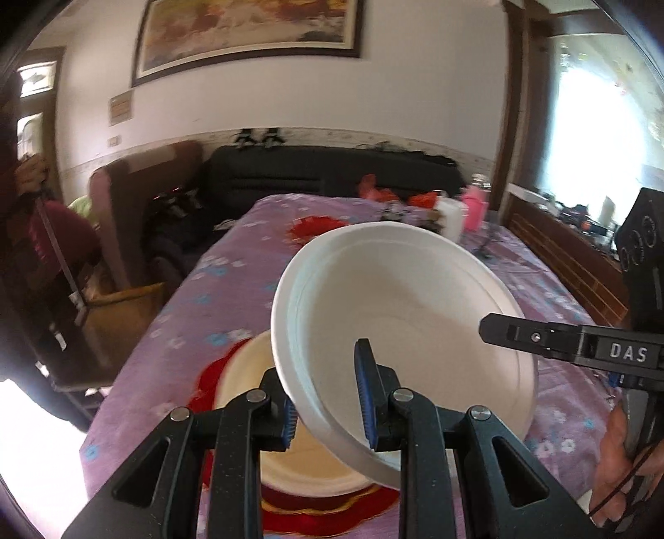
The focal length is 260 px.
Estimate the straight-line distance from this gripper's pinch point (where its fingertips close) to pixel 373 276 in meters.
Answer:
0.050

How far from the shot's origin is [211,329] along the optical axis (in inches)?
12.01

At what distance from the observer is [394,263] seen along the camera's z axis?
0.157 metres

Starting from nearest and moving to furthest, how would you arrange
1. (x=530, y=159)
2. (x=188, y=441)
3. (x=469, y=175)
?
(x=188, y=441) → (x=530, y=159) → (x=469, y=175)

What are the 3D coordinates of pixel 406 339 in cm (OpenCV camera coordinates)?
(4.8, 3.8, 15.5)

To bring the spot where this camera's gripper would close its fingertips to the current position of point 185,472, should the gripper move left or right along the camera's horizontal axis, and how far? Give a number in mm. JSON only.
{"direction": "left", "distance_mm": 38}

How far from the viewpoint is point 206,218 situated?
4.521 ft

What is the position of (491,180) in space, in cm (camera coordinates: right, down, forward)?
(122.6, -75.7, 156.5)

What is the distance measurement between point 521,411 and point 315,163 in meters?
1.669

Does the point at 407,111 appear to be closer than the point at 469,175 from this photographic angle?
Yes

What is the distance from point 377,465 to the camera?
2.71 inches

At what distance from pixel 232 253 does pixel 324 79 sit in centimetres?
164.2

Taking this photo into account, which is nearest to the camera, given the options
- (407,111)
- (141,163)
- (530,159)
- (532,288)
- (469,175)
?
(532,288)

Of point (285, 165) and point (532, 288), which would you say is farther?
point (285, 165)

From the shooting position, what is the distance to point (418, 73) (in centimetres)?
133.4

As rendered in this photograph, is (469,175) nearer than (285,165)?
No

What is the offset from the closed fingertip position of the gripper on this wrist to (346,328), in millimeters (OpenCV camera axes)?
(9, -8, 8)

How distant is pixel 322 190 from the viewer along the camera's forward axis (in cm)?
156.3

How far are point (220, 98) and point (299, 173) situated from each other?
35.95 inches

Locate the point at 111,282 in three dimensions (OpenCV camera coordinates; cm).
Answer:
(-128.1, 1.7, 107.8)

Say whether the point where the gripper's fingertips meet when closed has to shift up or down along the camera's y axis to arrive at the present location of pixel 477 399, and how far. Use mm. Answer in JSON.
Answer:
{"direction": "down", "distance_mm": 40}

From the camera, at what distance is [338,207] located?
762 mm

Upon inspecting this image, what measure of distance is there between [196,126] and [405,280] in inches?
83.22

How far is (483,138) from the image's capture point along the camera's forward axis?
1.578 metres

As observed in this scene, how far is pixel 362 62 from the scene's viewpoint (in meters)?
1.307

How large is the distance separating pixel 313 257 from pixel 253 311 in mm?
260

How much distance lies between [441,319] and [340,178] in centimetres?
154.7
